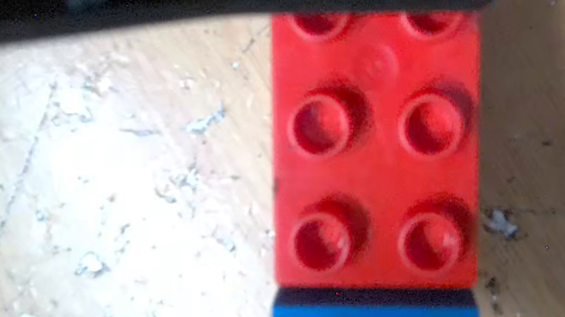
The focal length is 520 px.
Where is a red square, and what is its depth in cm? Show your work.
Location: (374, 78)
Opposite edges: (274, 150), (477, 150)
Size in the image = 477 - 274 = 203 px
Physical size ≈ 3.0 cm
Depth = focal length × physical size / size in the image = 520 × 3.0 / 203 = 7.7 cm
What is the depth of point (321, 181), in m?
0.077
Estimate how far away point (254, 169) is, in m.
0.136
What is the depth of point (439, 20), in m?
0.074
